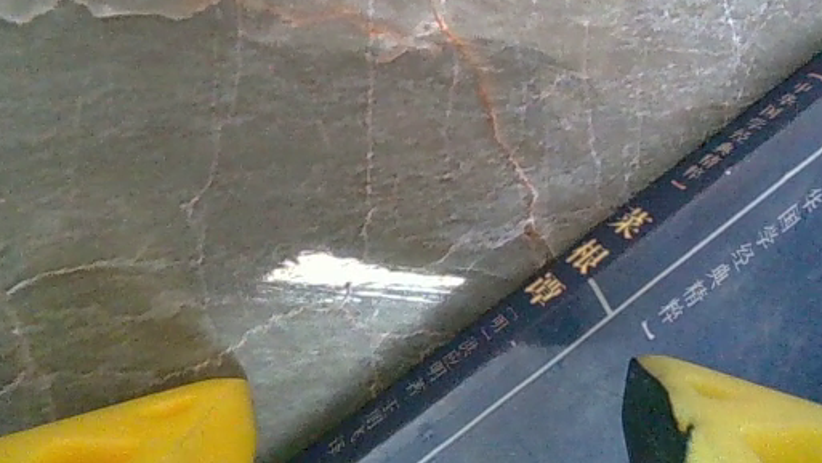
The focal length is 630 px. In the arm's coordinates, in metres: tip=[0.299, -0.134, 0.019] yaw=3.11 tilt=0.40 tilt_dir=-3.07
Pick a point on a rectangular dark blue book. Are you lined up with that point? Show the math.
Rectangular dark blue book: pixel (776, 263)
Spot straight below the gripper: (426, 373)
Error right in the image ≈ 0.066 m
Error up in the image ≈ 0.006 m
Image right, in the arm's axes = (cos(yaw), sin(yaw)) = (cos(3.11), sin(3.11)) = (-1.000, 0.032)
Image up, in the arm's axes = (-sin(yaw), cos(yaw)) = (-0.032, -1.000)
Move = error right × image right + error up × image up = 0.066 × (-1.000, 0.032) + 0.006 × (-0.032, -1.000) = (-0.066, -0.004) m
New position = tip + move = (0.299, -0.134) + (-0.066, -0.004) = (0.233, -0.138) m
Distance to move = √((-0.066)² + (-0.004)²) = 0.066 m
Lined up (within 0.02 m)? 0.066 ≥ 0.02, so no
